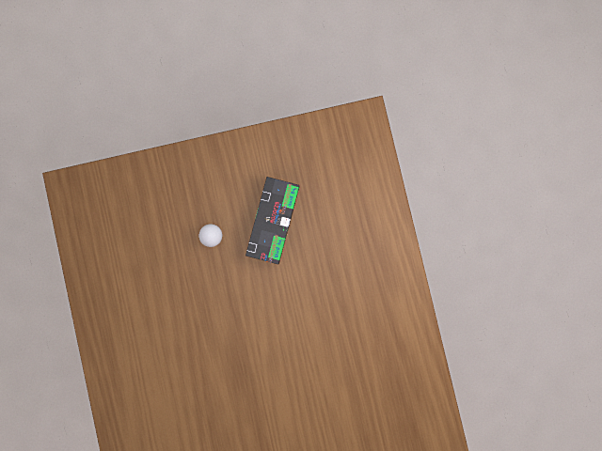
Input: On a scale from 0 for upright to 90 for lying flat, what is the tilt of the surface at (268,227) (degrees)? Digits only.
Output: 90
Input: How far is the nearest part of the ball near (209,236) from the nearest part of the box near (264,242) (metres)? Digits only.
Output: 0.053
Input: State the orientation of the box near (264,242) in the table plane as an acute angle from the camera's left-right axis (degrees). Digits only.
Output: 75
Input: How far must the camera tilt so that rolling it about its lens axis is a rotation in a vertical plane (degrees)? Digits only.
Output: 87
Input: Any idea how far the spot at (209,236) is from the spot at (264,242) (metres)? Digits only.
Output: 0.102
